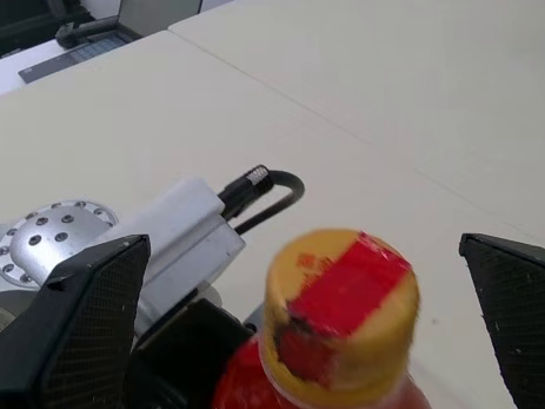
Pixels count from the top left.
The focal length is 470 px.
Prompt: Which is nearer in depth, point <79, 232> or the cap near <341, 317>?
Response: The cap near <341, 317>.

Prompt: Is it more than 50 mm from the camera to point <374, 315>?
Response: Yes.

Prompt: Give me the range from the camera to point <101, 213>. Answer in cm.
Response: ~22 cm.

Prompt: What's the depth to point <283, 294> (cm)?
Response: ~8 cm.

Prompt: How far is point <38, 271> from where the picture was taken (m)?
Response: ~0.19 m.

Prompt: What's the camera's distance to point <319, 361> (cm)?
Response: ~8 cm.

